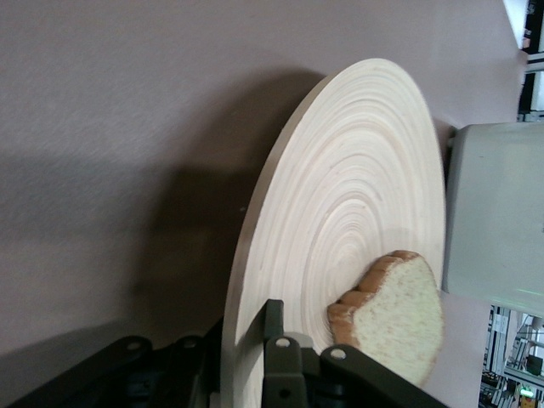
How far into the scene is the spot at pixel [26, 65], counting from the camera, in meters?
0.104
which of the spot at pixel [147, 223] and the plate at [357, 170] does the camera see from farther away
plate at [357, 170]
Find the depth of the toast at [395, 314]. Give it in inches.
10.0
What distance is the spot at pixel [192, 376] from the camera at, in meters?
0.094
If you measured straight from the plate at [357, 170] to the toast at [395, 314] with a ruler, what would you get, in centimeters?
11.8
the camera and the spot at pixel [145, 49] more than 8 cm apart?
yep
